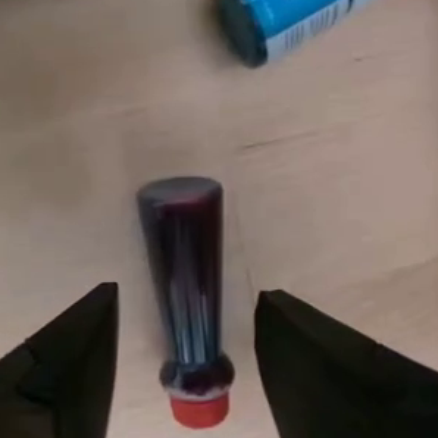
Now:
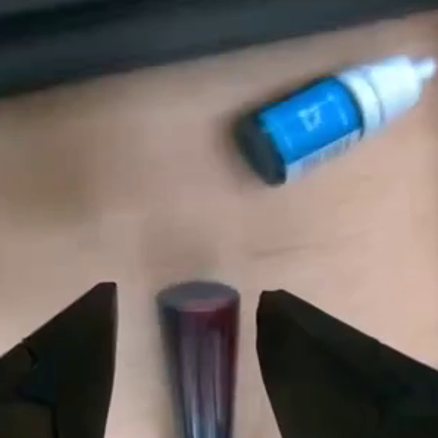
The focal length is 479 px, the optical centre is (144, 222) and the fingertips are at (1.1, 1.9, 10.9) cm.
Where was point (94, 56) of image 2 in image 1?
out of view
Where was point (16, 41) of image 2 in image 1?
out of view
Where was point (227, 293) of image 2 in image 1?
[208, 184]
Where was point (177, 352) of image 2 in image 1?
[162, 260]
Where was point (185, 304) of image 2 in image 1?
[165, 197]
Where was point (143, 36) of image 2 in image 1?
out of view
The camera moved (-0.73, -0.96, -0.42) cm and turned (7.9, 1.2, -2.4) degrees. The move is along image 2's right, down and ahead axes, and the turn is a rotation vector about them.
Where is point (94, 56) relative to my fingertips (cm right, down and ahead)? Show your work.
Same point in image 1: out of view, so can't triangulate
Depth by eye ≈ 9.5 cm
Right of the camera = (x − centre x) × depth ÷ focal length = (94 − 144) × 9.5 ÷ 479 = -1.0 cm
Down from the camera = (y − centre y) × depth ÷ focal length = (56 − 222) × 9.5 ÷ 479 = -3.3 cm
Offset = (right, down, depth) − fingertips = (-1.0, -3.3, 9.5) − (1.1, 1.9, 10.9) = (-2.1, -5.2, -1.4) cm
Between the fingers? no
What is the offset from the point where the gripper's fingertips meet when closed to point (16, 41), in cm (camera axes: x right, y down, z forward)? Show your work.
Same point in image 1: out of view, so can't triangulate
Depth by eye ≈ 9.3 cm
Right of the camera = (x − centre x) × depth ÷ focal length = (16 − 144) × 9.3 ÷ 479 = -2.5 cm
Down from the camera = (y − centre y) × depth ÷ focal length = (41 − 222) × 9.3 ÷ 479 = -3.5 cm
Offset = (right, down, depth) − fingertips = (-2.5, -3.5, 9.3) − (1.1, 1.9, 10.9) = (-3.6, -5.4, -1.6) cm
Between the fingers? no
